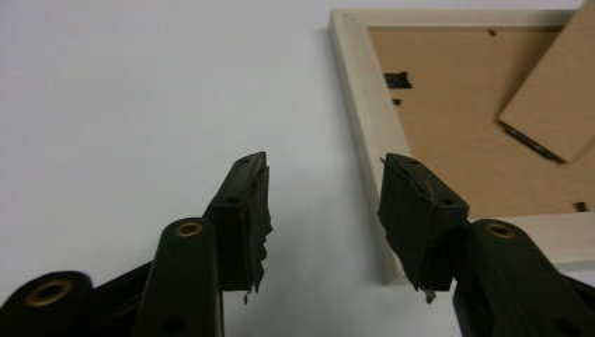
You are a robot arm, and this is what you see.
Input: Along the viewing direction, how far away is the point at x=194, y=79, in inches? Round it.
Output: About 8 inches
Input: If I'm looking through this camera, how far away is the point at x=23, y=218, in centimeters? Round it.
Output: About 15 centimeters
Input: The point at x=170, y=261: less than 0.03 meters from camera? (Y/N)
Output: N
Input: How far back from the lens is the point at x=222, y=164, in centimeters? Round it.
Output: About 17 centimeters
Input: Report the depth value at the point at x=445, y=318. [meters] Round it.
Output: About 0.13 meters
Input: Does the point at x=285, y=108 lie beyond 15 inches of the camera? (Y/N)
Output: N
